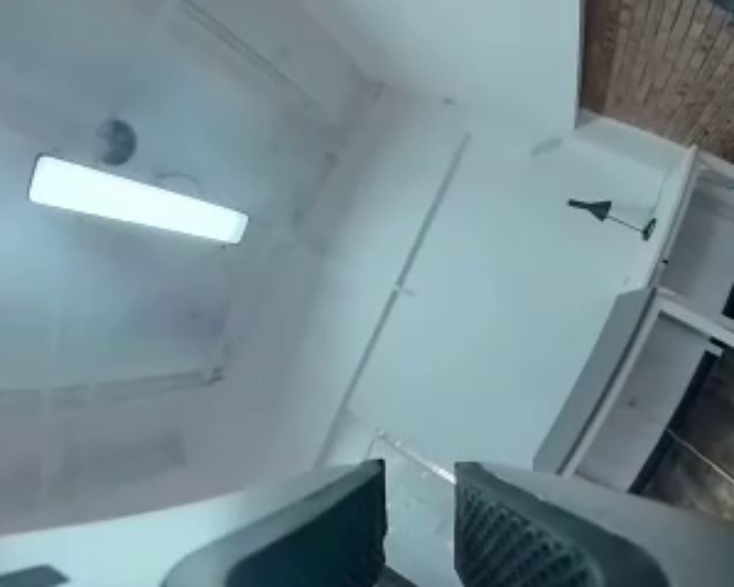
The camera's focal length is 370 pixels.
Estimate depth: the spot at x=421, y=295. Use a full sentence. The spot at x=421, y=295 lies at roughly 2.373 meters from the camera.
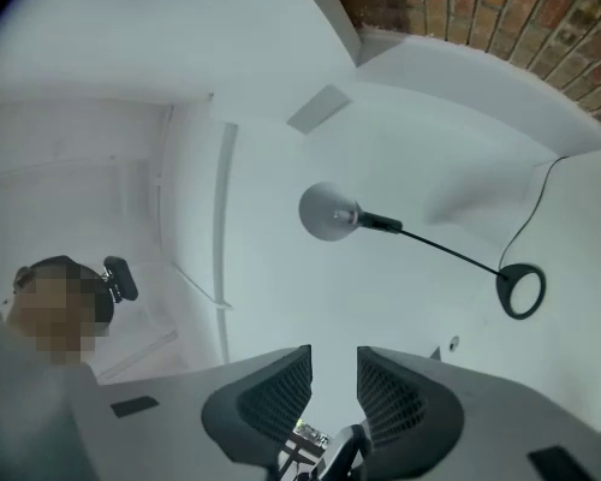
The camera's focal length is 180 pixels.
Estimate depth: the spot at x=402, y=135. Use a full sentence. The spot at x=402, y=135 lies at roughly 0.492 meters from the camera.
